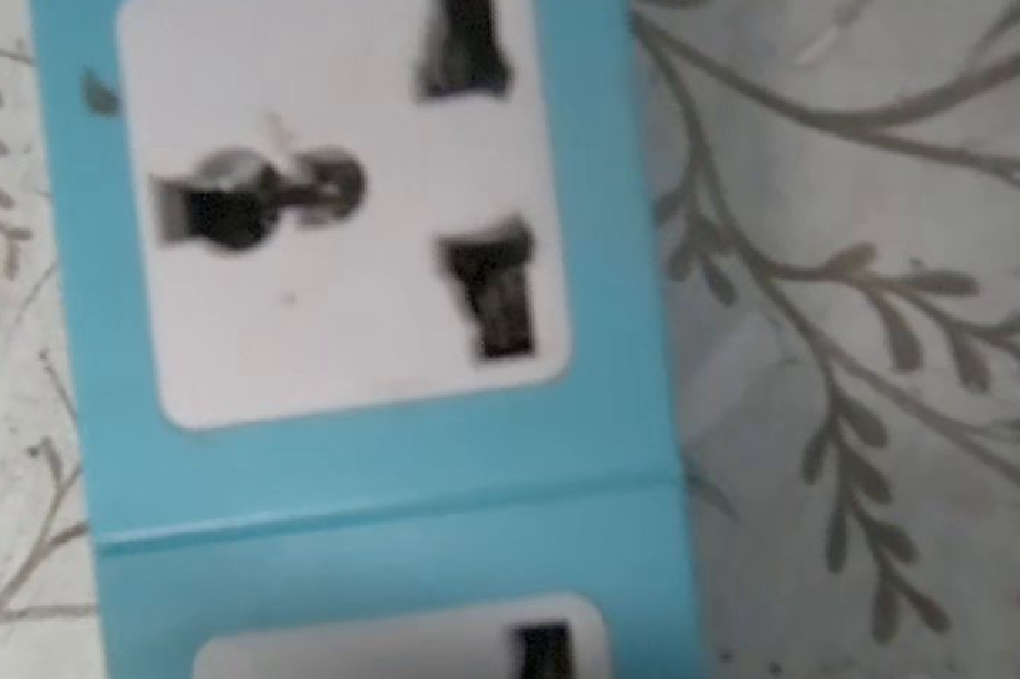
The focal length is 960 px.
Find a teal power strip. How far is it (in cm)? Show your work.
Pixel: (360, 504)
Opposite edges: (95, 569), (683, 501)
Apparent size = sqrt((683 - 95)**2 + (569 - 501)**2) = 592 px
Real size ~ 4.8 cm
Depth = focal length * real size / apparent size = 960 * 4.8 / 592 = 7.8 cm
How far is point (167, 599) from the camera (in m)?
0.078
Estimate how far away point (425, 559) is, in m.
0.077
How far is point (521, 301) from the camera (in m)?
0.076
